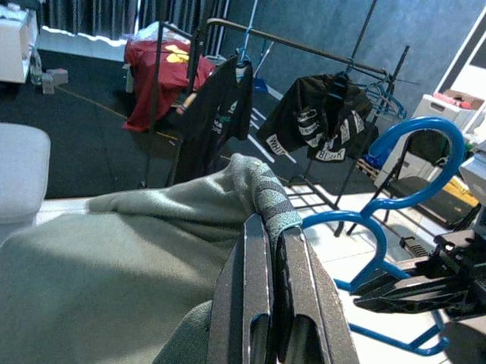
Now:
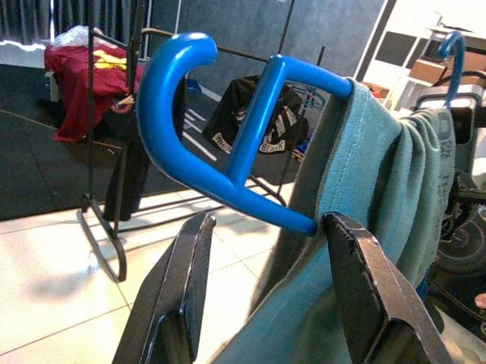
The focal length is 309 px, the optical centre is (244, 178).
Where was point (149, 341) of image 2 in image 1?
on the gripper
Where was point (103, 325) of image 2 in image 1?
hidden
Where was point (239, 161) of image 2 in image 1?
moved
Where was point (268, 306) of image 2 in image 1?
moved
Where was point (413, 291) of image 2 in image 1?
on the gripper
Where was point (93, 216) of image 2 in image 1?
hidden
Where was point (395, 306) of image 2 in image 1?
on the gripper
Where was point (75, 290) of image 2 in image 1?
hidden
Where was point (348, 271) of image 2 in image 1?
on the gripper
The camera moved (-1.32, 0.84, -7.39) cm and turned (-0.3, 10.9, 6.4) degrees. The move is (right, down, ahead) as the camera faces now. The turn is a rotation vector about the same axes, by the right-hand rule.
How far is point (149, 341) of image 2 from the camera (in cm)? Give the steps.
In image 1: it moves with the camera, so can't triangulate
Depth ≈ 6.1 cm
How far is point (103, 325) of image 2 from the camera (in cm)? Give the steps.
In image 1: hidden, so can't triangulate
Depth ≈ 95.9 cm
